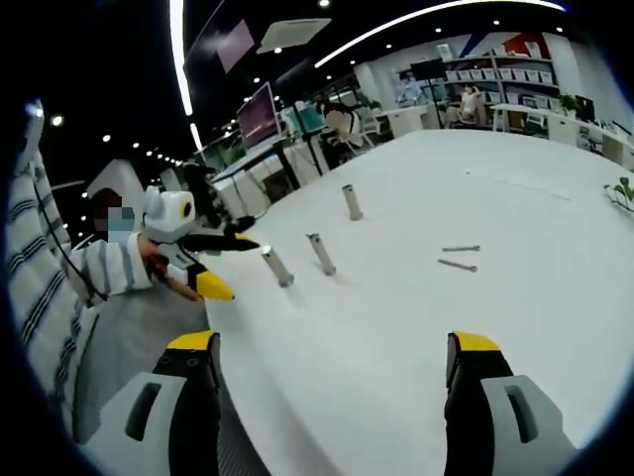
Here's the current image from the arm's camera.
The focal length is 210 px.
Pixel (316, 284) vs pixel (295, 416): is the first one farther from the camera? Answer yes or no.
Yes.
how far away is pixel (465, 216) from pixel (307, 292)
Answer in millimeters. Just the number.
265
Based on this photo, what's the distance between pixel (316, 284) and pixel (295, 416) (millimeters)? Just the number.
176
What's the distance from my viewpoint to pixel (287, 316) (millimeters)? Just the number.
250
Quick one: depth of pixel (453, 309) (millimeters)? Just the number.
175
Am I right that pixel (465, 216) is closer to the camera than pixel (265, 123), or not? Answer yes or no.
Yes.
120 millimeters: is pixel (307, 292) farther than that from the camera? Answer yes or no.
Yes.
